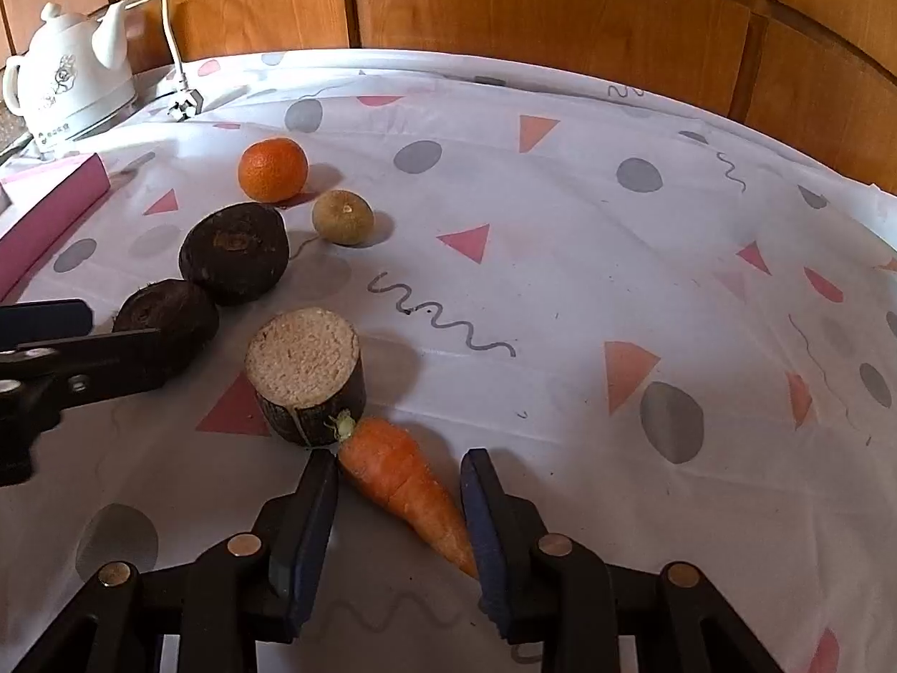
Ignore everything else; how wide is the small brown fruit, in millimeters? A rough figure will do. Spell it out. twenty-nine millimetres
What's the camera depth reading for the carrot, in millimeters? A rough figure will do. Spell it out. one hundred twelve millimetres
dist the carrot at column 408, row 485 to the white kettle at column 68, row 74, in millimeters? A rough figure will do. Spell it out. five hundred thirty-nine millimetres
